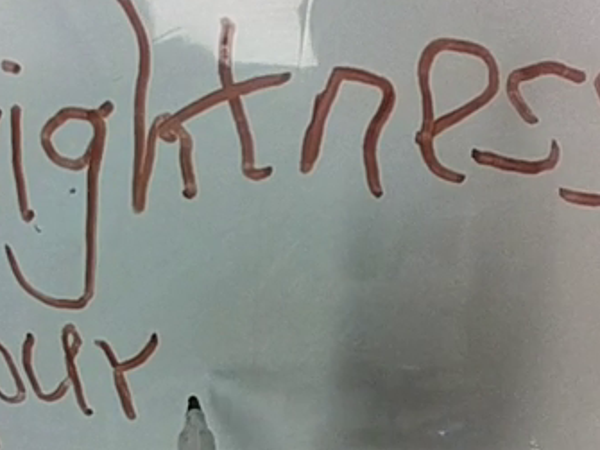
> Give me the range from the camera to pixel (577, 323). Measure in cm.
around 13.8 centimeters
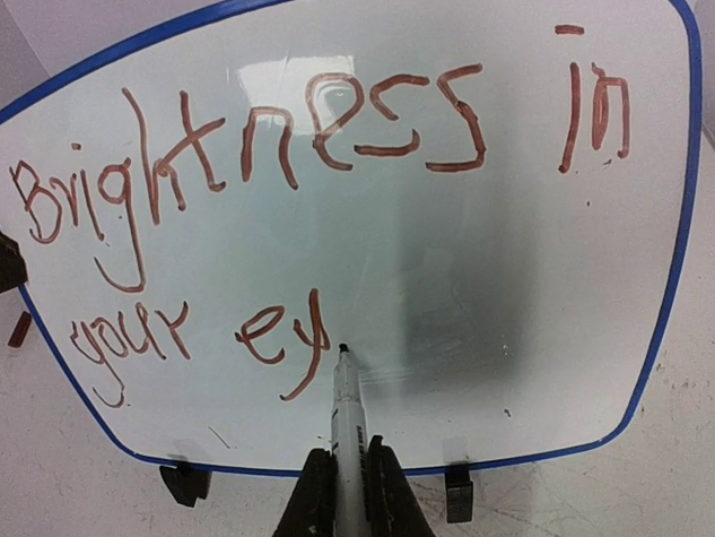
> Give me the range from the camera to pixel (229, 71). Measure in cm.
around 10.1 centimeters
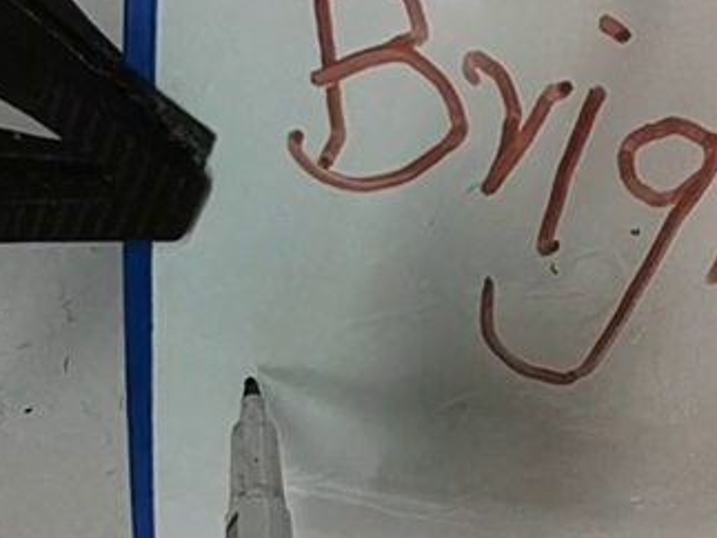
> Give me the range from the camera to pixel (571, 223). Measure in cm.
around 12.1 centimeters
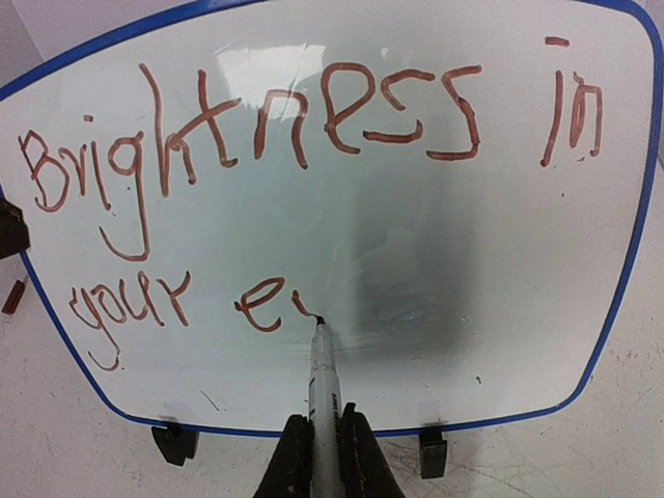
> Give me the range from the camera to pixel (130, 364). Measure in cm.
around 17.2 centimeters
